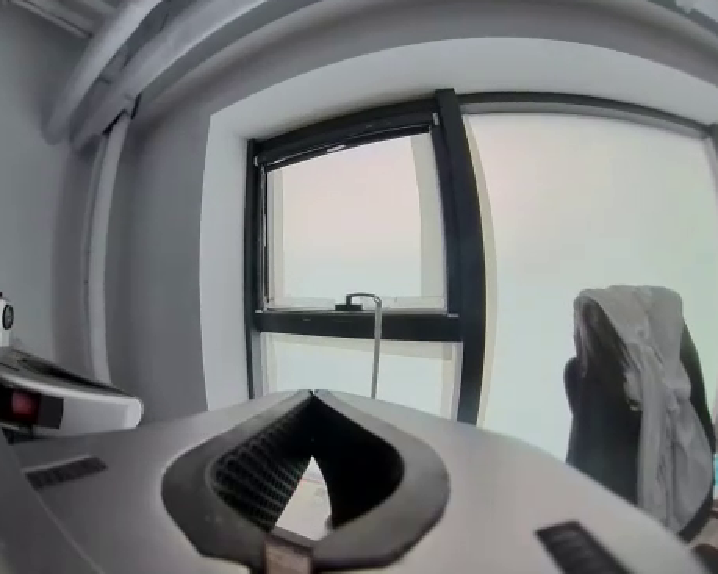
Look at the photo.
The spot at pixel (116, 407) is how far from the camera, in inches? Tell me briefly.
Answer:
Roughly 3.2 inches.
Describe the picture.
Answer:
A wide-angle view past a grey and black gripper shows a dark-framed window in a grey-walled room, with pipes at the upper left and a cloth-draped chair on the right.
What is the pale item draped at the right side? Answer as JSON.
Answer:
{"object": "grey cloth or garment"}
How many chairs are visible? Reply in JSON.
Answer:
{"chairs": 1}
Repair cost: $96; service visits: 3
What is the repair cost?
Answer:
The repair cost is $96.
